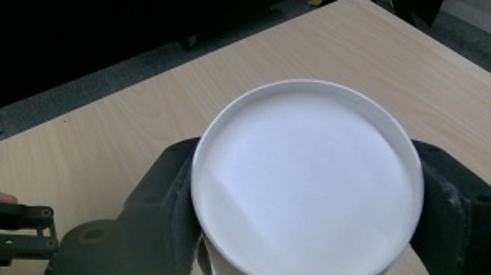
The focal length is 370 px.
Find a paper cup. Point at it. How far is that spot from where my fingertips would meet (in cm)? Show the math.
Where the fingertips would meet: pixel (298, 163), depth ≈ 11.2 cm
Paper cup: pixel (307, 173), depth ≈ 8.3 cm
Forward = object depth − fingertip depth = 8.3 − 11.2 = -2.9 cm
Right of the fingertips ≈ 0.0 cm
Down from the fingertips ≈ 0.1 cm
Straight-line distance = √(forward² + right² + down²) = √((-2.9)² + 0.0² + 0.1²) = 2.9 cm
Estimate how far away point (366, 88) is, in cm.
41.5
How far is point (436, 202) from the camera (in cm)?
8.1
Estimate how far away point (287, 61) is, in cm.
45.5
